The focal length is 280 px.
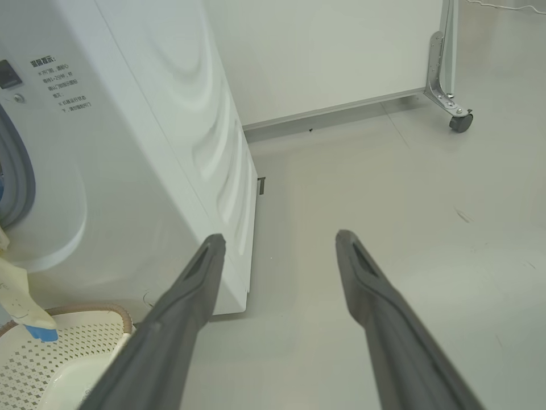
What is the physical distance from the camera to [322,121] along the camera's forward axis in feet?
3.27

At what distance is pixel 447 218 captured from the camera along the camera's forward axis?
1.928 ft

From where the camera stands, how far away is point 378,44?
0.79m

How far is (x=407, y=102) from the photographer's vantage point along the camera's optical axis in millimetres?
964

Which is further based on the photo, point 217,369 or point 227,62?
point 227,62

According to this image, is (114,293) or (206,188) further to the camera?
(114,293)

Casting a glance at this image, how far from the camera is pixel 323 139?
3.019 ft

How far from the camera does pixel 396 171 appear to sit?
0.73m

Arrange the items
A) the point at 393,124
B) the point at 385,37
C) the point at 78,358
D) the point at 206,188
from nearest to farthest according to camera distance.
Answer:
the point at 206,188, the point at 78,358, the point at 385,37, the point at 393,124

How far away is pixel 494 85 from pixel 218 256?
119.1 centimetres

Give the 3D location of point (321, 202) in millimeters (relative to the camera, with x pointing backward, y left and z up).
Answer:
(-714, -123, 5)

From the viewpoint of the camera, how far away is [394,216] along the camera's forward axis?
0.63 m

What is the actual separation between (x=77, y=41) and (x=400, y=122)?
2.893 ft

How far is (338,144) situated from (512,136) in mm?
464

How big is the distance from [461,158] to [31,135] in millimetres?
853

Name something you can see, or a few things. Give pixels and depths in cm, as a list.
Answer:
- washing machine (145, 142): 28.8 cm
- caster (458, 122): 77.3 cm

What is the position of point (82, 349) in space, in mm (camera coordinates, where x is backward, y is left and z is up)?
(-521, 353, -268)

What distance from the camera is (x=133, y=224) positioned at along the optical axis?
0.35 metres
